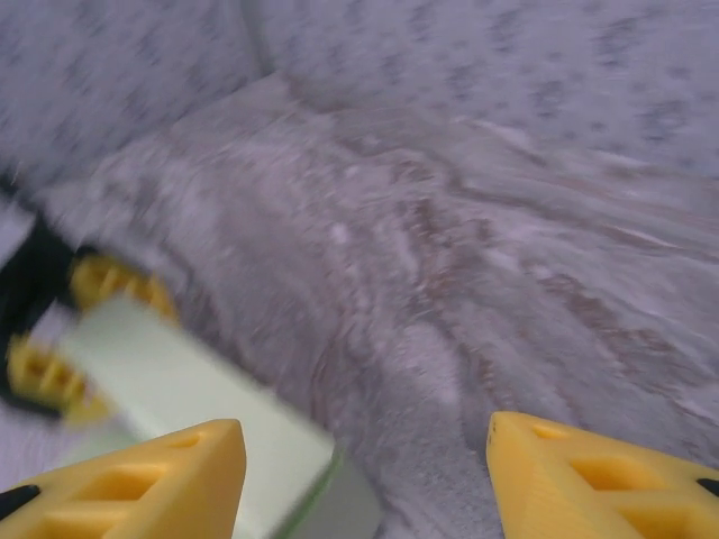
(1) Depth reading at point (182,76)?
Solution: The camera is separated from point (182,76) by 736 millimetres.
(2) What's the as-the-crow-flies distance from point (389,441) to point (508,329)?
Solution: In the real scene, point (389,441) and point (508,329) are separated by 120 millimetres, point to point.
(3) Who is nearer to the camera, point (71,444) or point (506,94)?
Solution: The nearer to the camera, of point (71,444) and point (506,94), is point (71,444).
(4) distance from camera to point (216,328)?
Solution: From the viewpoint of this photo, point (216,328) is 368 millimetres away.
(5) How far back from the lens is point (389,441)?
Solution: The distance between the lens and point (389,441) is 275 millimetres.
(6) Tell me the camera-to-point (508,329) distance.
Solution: The estimated depth of point (508,329) from the camera is 320 millimetres.
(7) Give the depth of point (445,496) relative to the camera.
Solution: The distance from the camera to point (445,496) is 247 millimetres.
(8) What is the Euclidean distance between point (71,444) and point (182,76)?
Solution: A straight line from point (71,444) to point (182,76) would be 627 millimetres long.
